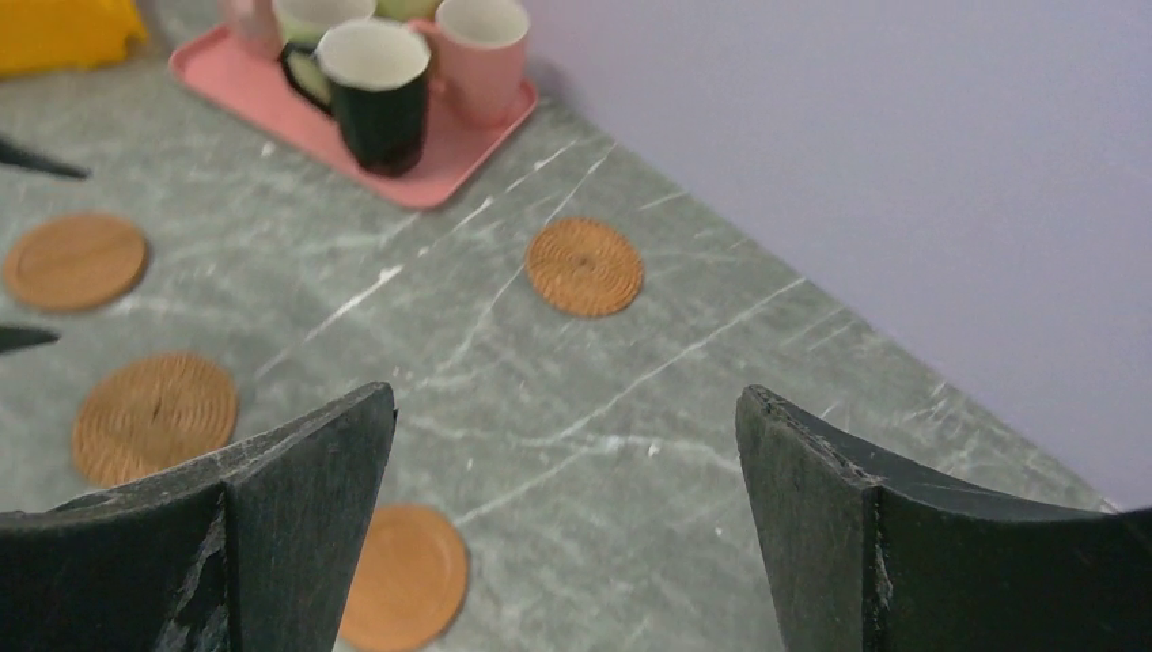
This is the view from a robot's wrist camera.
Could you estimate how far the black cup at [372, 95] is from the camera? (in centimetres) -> The depth of the black cup at [372, 95] is 44.9 centimetres.
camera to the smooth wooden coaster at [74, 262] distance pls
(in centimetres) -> The smooth wooden coaster at [74, 262] has a depth from the camera of 43.9 centimetres.
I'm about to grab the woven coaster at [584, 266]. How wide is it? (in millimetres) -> A gripper closing on the woven coaster at [584, 266] needs an opening of about 109 millimetres.
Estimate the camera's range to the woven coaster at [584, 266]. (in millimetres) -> Measured from the camera, the woven coaster at [584, 266] is 535 millimetres away.
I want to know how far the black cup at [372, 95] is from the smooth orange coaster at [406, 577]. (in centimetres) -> Between the black cup at [372, 95] and the smooth orange coaster at [406, 577], the distance is 34.9 centimetres.
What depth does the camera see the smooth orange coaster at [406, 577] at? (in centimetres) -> In camera coordinates, the smooth orange coaster at [406, 577] has a depth of 37.8 centimetres.
